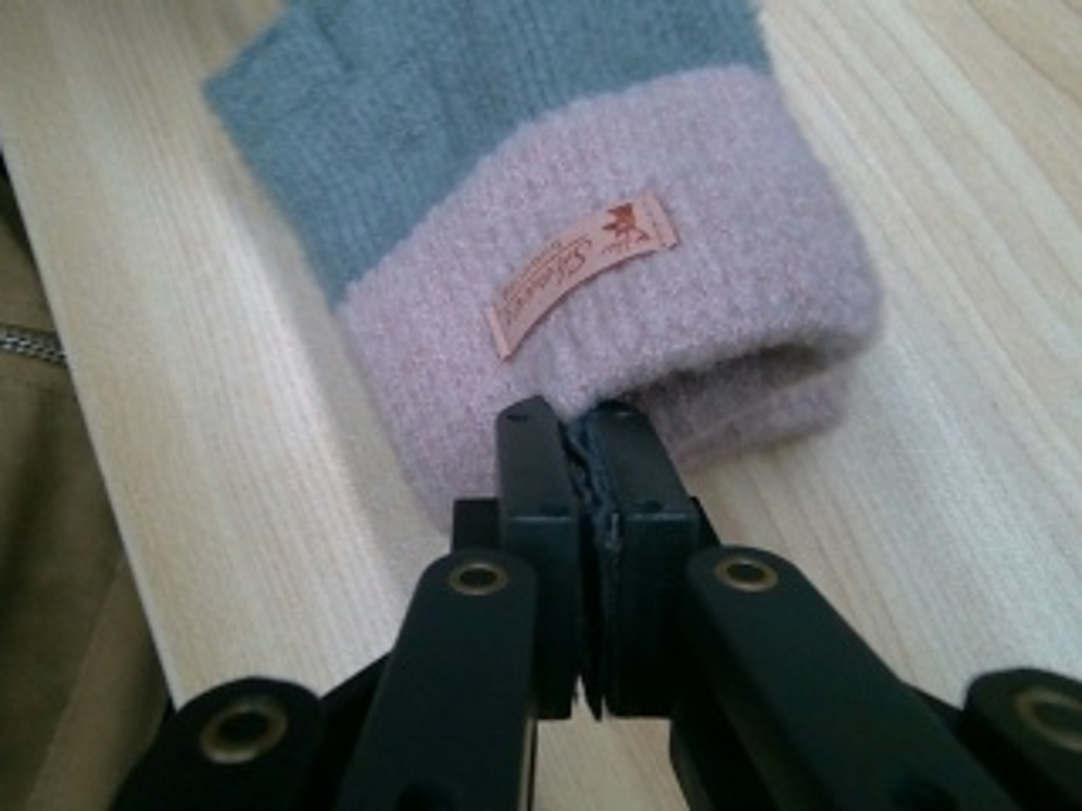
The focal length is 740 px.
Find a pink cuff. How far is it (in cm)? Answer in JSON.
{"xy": [667, 288], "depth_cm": 9.6}
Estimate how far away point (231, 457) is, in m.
0.161
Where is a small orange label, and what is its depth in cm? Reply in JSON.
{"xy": [583, 268], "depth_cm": 10.6}
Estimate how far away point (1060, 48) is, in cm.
15.7
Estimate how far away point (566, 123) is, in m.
0.121
